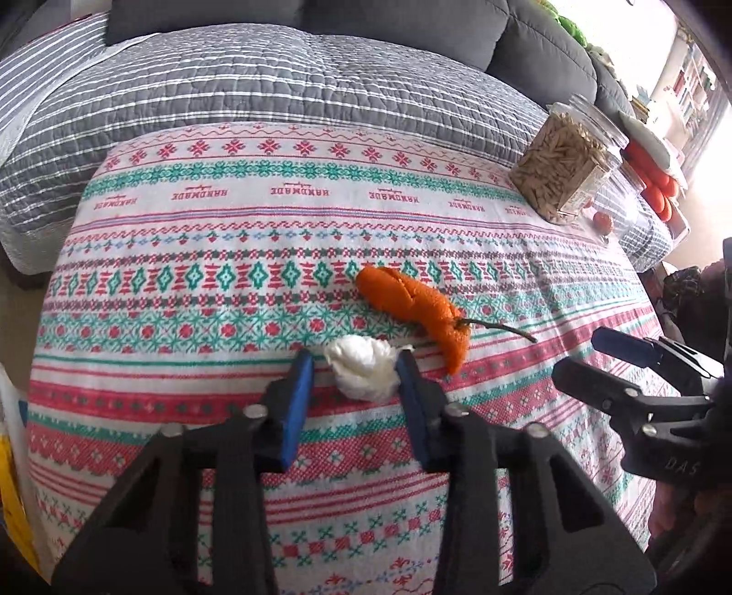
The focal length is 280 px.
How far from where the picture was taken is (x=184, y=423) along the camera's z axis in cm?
9.6

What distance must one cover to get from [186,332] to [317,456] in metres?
0.083

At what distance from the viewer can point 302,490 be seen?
9.4cm

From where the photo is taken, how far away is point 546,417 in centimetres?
13.6

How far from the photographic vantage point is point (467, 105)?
0.283m

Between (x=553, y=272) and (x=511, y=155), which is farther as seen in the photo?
(x=511, y=155)

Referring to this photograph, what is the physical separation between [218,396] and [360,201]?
0.153m

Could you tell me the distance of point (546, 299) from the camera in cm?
19.2

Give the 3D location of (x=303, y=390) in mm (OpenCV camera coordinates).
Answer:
(-19, 37, 96)

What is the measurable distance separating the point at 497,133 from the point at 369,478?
15.15 inches

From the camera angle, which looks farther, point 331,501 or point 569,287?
point 569,287

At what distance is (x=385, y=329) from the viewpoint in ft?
0.475

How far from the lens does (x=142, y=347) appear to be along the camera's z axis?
10.6 cm

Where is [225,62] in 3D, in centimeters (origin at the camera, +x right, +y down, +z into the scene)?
(-13.2, -23.2, 19.6)

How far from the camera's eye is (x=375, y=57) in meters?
0.353

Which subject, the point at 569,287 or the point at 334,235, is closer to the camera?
the point at 334,235

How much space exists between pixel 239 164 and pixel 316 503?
21.4 centimetres

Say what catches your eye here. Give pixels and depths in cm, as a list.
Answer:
- patterned tablecloth (229, 256): 14.5 cm
- crumpled white tissue (364, 373): 11.4 cm
- orange peel (421, 311): 14.0 cm
